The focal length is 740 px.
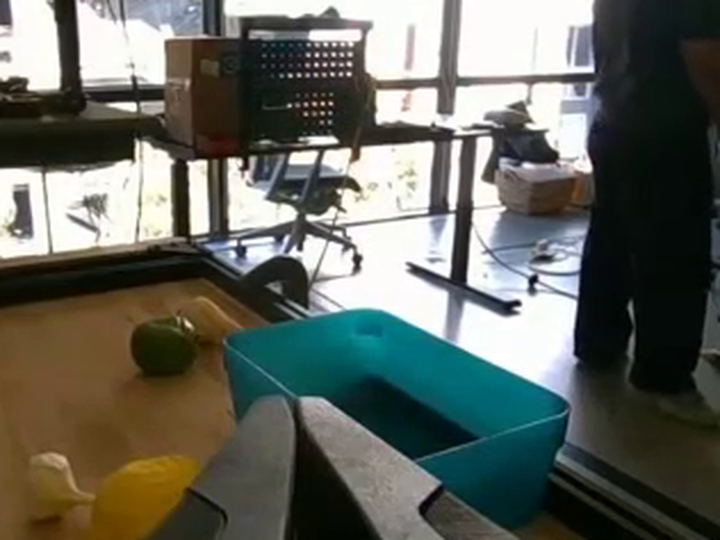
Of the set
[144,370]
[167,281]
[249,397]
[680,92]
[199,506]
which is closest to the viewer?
[199,506]

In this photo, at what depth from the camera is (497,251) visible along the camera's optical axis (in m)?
4.129

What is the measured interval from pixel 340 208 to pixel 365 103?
127.4 cm

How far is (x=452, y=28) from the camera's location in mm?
4336

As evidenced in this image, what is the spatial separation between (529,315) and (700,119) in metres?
1.243

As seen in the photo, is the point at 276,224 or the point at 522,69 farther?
the point at 522,69

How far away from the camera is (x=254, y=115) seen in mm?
2475

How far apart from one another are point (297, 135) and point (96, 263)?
1.837 meters

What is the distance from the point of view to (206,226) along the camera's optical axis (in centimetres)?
352.9

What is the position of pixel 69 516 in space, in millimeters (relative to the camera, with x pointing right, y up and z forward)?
(-158, -135, 379)

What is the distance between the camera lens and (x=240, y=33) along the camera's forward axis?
240.9cm

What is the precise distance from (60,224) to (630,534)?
10.332ft

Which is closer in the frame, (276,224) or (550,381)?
(550,381)

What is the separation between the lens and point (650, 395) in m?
2.563

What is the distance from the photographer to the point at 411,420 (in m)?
0.498

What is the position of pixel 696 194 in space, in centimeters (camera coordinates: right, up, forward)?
(93.3, 20.9, 229.4)

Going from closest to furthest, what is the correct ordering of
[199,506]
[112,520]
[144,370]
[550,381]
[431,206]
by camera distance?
[199,506] → [112,520] → [144,370] → [550,381] → [431,206]

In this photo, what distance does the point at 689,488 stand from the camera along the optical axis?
81.01 inches

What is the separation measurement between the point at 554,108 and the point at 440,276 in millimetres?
1817

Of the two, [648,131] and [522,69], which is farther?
[522,69]

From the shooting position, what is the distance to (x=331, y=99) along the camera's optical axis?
8.566 ft

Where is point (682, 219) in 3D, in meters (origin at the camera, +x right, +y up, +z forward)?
(0.905, 0.139, 2.311)

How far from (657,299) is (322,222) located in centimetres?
191.8
